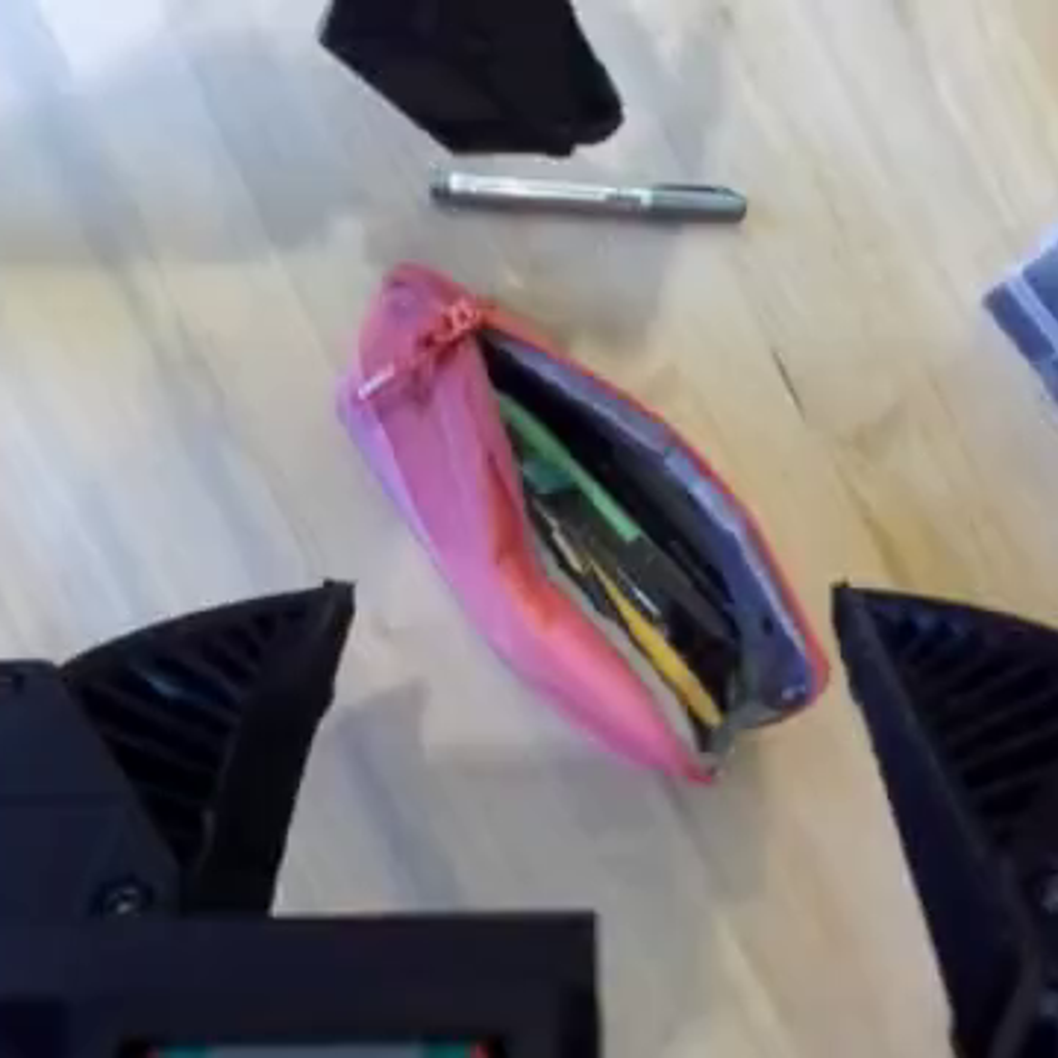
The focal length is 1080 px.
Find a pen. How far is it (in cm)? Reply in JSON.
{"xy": [462, 189], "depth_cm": 47.3}
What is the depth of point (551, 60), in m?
0.249
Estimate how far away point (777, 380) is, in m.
0.491
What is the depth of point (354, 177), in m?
0.470
